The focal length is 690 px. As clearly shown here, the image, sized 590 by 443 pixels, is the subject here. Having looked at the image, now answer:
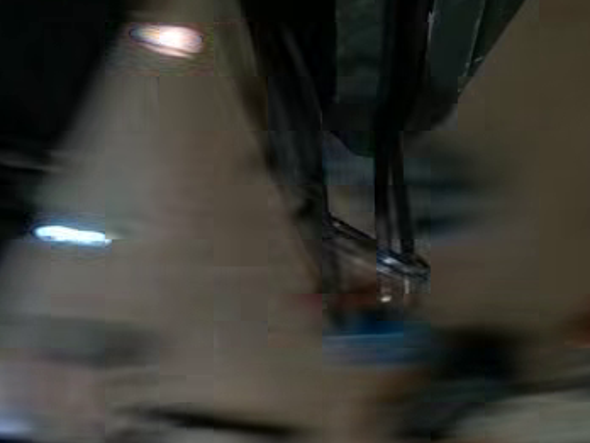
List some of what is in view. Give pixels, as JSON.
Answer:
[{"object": "keys", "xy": [363, 238]}]

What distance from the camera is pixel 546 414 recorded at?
0.719 meters

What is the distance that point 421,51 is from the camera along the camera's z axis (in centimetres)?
7.4

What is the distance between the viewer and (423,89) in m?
0.079

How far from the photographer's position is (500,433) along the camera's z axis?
75.2 centimetres

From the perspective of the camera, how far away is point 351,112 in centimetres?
8.3

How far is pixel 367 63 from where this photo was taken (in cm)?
7.5

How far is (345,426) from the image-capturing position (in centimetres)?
76.8

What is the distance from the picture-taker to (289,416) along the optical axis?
763 mm
